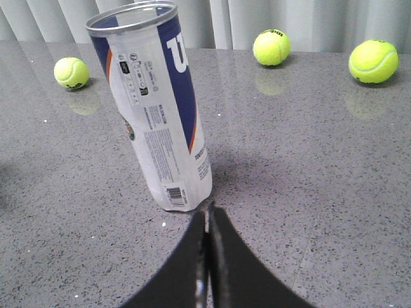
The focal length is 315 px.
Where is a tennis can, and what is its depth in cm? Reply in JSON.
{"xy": [156, 106], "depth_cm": 26.6}
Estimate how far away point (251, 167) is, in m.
0.399
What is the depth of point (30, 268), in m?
0.332
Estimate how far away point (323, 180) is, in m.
0.361
